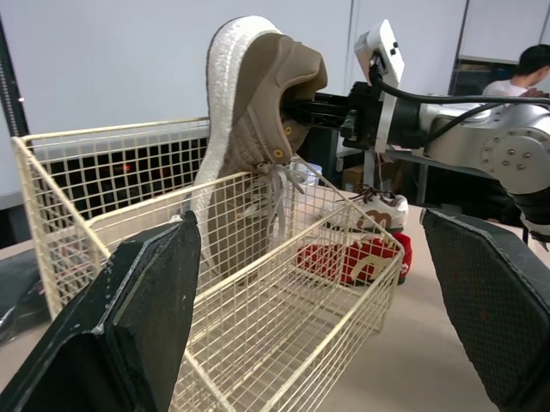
Find the distance between the large tan shoe at (250,129) and the camera. Measure in cm. Answer: 29.0
At what distance from the camera does pixel (137,296) appear in cm? Answer: 6.1
Compare pixel (251,352) with pixel (527,252): which one is closer to the camera? Answer: pixel (527,252)
nearer the camera? pixel (140,382) or pixel (314,257) Answer: pixel (140,382)
